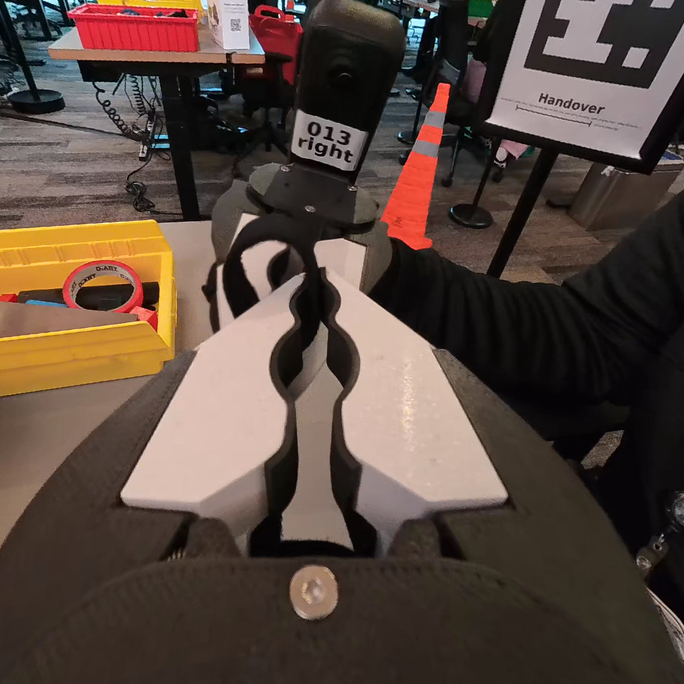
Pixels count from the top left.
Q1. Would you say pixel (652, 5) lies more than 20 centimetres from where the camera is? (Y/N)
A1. Y

